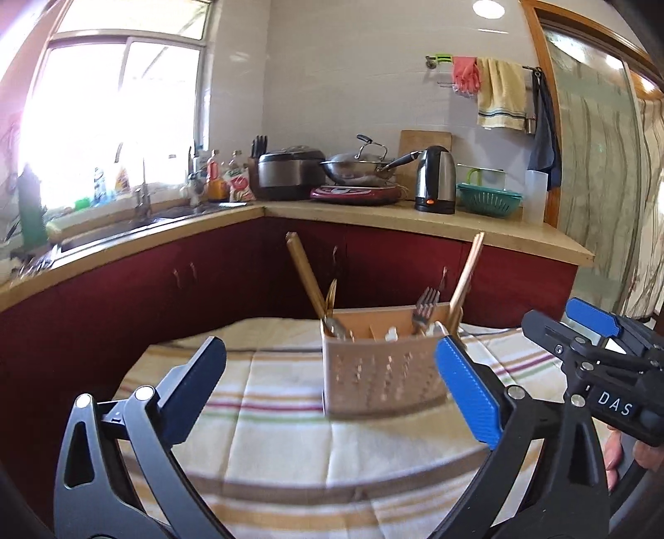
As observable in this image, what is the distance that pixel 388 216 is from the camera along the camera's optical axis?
0.719m

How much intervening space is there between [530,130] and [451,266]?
0.808 metres

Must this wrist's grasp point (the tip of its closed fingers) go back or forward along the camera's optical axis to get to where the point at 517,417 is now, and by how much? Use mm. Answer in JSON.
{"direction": "back", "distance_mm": 79}

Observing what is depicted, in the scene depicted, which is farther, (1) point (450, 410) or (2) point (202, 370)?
(1) point (450, 410)

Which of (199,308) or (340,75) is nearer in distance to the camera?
(199,308)

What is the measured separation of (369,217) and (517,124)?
84.5cm

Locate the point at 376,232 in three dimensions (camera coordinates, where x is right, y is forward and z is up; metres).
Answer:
(0.134, 0.762, 0.107)

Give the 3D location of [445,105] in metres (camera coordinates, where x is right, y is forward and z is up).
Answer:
(0.550, 0.971, 0.788)

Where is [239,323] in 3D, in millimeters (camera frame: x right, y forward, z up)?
(-216, 562, -129)

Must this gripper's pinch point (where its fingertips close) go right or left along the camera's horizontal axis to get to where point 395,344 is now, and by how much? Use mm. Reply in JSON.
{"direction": "right", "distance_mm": 68}

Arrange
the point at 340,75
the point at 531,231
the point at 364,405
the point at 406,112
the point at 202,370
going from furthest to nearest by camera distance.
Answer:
the point at 340,75
the point at 406,112
the point at 531,231
the point at 364,405
the point at 202,370

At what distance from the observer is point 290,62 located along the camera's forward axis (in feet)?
4.217

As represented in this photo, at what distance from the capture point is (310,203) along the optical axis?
0.971 m

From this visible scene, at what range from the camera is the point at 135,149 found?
2.756ft

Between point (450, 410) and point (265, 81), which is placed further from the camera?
point (265, 81)

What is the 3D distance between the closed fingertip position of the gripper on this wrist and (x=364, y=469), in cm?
23.4

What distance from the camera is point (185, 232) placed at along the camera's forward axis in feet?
2.212

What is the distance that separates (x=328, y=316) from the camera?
0.932 feet

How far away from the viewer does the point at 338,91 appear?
121.8cm

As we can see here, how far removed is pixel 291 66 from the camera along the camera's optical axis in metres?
1.296

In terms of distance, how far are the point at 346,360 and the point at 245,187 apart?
109.5cm

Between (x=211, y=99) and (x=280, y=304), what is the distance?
1.261 meters

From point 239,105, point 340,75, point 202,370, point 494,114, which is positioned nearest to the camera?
point 202,370

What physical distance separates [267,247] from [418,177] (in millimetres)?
641

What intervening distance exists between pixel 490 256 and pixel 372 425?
1.796 ft

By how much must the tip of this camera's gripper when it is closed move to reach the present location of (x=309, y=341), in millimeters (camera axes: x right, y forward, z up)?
(-45, 374, -115)

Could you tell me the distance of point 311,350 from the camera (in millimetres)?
469
